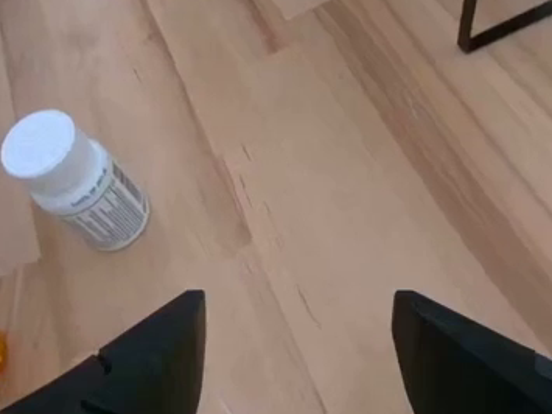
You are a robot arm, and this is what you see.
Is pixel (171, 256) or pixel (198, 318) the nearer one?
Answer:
pixel (198, 318)
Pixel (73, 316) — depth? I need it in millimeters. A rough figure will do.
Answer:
319 millimeters
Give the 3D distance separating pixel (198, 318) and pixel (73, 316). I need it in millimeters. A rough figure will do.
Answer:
259 millimeters
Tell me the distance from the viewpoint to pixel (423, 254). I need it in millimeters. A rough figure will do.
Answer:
297 millimeters
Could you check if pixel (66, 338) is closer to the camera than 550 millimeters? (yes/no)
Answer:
yes
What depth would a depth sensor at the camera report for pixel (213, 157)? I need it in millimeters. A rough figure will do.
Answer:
354 millimeters
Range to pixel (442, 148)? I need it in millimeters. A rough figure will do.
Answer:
325 millimeters
